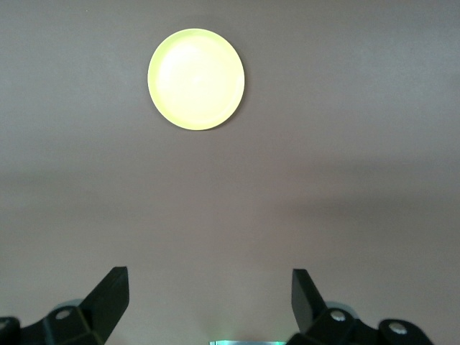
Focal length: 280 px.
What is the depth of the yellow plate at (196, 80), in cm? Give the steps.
Physical size: about 18.5 cm
Edge pixels: (196, 29), (196, 130)
Size in pixels = 130 - 29 = 101 px
Distance = focal length * physical size / size in pixels = 280 * 18.5 / 101 = 51.3 cm
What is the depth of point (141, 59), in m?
0.536
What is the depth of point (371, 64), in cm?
52.3
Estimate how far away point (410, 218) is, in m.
0.597
